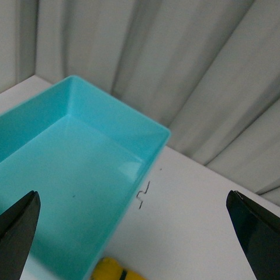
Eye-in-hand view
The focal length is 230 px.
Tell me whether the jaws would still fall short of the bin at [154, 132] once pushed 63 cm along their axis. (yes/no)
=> No
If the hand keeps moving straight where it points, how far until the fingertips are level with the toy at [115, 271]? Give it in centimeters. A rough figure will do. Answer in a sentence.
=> Along the gripper's pointing direction, the toy at [115, 271] lies ahead of the fingertips by 12 cm.
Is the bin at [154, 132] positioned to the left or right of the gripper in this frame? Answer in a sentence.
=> In the photo, the bin at [154, 132] is found to the right of the gripper.
